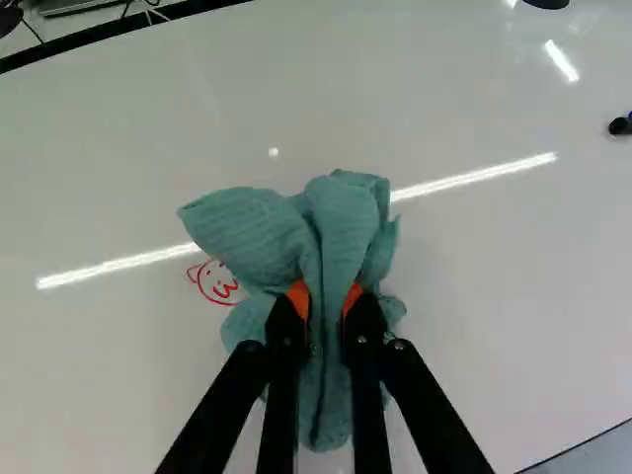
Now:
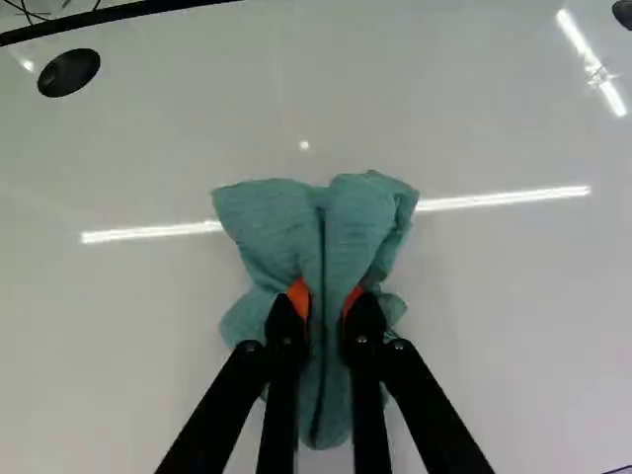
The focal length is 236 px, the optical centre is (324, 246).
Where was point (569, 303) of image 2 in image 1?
[472, 305]
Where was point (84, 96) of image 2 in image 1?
out of view
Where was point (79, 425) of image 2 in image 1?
out of view
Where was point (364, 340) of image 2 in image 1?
on the gripper
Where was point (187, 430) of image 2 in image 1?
on the gripper
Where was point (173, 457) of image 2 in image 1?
on the gripper
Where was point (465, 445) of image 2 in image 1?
on the gripper
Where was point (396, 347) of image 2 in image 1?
on the gripper
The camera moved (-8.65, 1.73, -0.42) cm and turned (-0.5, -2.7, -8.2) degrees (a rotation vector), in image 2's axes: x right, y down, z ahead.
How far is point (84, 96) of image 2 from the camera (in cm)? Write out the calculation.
Match in image 1: out of view, so can't triangulate
Estimated depth ≈ 28.4 cm
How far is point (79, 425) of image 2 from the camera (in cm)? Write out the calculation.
Match in image 1: out of view, so can't triangulate
Estimated depth ≈ 18.1 cm
